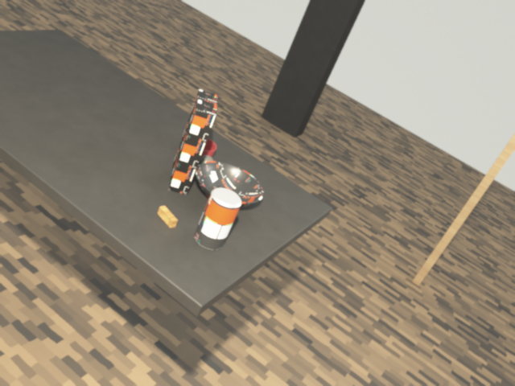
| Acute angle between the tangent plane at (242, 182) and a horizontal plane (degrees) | 47 |
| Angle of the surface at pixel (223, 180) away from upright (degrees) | 48 |
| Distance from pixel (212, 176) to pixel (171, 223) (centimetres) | 25.5 |
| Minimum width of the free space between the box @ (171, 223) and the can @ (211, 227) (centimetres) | 4.5 |
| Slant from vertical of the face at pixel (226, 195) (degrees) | 90 |
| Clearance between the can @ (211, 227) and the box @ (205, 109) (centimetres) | 13.3 |
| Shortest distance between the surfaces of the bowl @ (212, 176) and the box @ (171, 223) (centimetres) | 11.6 |
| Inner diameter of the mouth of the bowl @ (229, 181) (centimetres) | 16.9 |
